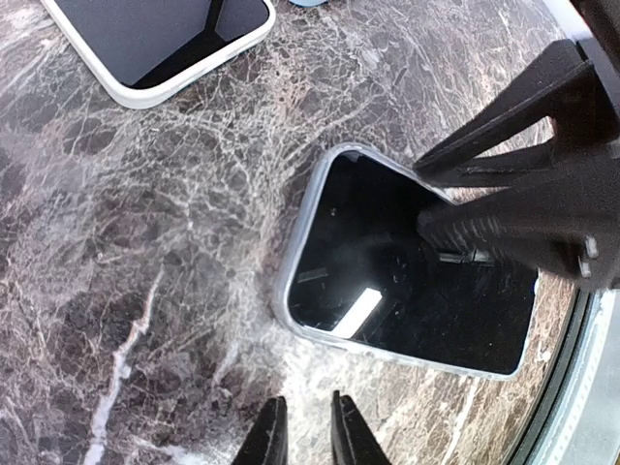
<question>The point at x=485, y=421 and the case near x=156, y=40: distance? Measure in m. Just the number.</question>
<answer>0.254</answer>
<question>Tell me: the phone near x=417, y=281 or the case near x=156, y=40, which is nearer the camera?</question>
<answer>case</answer>
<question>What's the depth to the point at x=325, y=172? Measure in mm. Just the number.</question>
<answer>118</answer>
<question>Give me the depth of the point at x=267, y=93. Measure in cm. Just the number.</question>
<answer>12.5</answer>
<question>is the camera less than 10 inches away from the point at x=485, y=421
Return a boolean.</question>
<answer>true</answer>
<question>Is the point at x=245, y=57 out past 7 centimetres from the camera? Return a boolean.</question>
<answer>true</answer>
